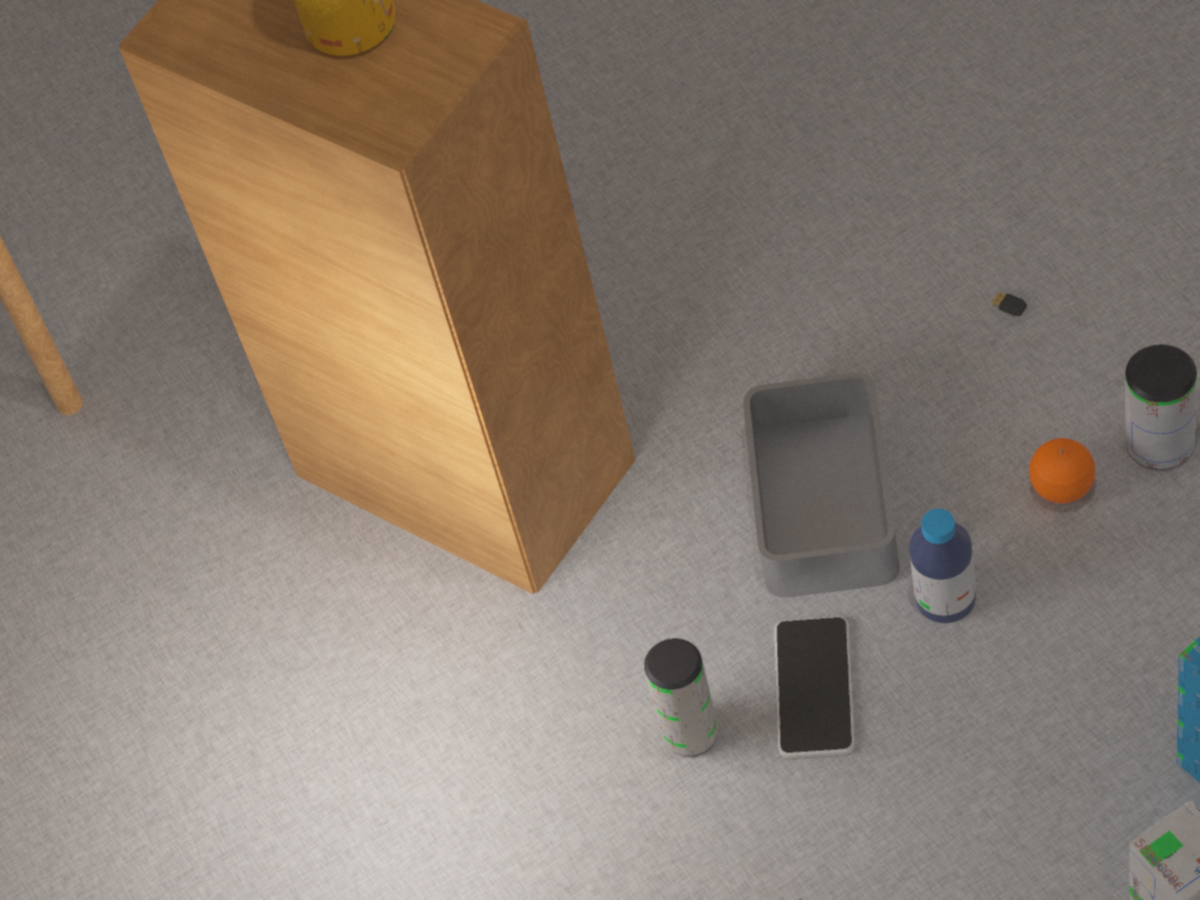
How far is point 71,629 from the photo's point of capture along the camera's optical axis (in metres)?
3.019

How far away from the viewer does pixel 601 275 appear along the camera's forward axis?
3167 millimetres

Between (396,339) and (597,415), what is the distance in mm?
300

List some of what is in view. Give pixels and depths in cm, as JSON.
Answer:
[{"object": "can", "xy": [681, 696], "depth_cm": 274.3}, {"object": "bin", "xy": [820, 485], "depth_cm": 298.1}]

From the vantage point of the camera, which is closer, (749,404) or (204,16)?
(204,16)

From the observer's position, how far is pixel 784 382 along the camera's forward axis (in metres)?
2.976

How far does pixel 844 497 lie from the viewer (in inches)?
116.89

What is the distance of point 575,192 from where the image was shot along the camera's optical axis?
3234 millimetres

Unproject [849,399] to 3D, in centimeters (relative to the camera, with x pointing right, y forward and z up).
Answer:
(24.4, 299.7, 4.9)

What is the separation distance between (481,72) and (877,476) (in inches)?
27.73

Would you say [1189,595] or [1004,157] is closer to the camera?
[1189,595]

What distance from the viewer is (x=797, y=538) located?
295.1cm

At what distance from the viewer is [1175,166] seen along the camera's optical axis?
313.7cm

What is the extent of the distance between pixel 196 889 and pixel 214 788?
105mm

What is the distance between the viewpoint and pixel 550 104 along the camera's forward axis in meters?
3.307

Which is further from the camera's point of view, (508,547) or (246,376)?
(246,376)

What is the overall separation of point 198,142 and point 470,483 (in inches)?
17.17

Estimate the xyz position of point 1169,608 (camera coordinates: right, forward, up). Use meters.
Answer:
(0.530, 2.852, -0.148)
